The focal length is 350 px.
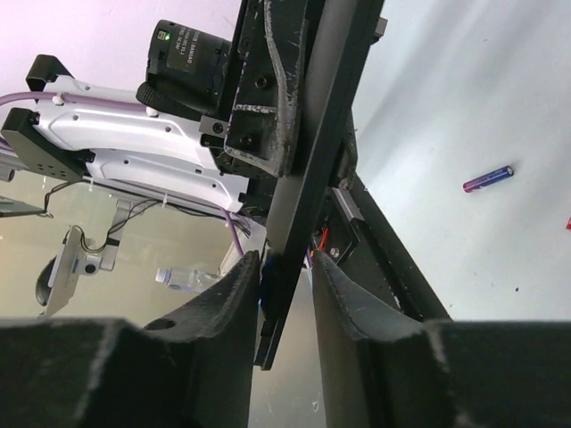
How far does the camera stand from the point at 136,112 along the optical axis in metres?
0.327

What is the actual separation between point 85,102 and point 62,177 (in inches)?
5.23

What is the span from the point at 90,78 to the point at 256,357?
0.708m

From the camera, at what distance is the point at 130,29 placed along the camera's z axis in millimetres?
621

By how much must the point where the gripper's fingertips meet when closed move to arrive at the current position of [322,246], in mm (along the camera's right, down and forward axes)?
(51, 29, 376)

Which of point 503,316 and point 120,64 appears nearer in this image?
point 503,316

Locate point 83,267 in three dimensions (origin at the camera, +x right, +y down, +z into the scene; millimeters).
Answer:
(-498, 123, 835)

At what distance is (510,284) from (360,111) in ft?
1.213

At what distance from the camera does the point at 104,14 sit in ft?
1.977

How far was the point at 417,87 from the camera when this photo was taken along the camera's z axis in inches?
17.55

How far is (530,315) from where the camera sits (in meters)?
0.256

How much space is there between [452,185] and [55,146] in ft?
1.329

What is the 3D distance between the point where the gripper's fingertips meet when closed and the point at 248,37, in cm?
11.3

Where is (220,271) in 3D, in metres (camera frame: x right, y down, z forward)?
(-0.204, 0.166, 1.041)

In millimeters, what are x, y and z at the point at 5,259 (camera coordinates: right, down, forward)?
(-859, 130, 1043)

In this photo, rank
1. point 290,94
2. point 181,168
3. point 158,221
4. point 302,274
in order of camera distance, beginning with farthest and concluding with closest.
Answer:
point 158,221
point 302,274
point 181,168
point 290,94

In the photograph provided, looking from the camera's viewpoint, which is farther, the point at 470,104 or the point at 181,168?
the point at 181,168

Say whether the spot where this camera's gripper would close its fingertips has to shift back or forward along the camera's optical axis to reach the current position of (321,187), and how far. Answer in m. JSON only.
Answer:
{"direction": "back", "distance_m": 0.030}

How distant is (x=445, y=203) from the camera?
0.355 metres

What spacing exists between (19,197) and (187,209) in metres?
0.389

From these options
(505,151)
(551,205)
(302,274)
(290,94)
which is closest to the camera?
(290,94)

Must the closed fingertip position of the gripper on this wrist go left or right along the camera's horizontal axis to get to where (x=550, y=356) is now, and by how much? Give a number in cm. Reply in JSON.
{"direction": "right", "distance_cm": 2.6}

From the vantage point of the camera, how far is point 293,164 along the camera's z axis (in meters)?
0.128

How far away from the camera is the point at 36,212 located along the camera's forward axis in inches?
30.43

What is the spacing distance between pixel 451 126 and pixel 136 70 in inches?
22.75

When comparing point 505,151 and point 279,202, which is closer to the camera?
point 279,202

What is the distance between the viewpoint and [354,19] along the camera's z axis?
0.100 metres
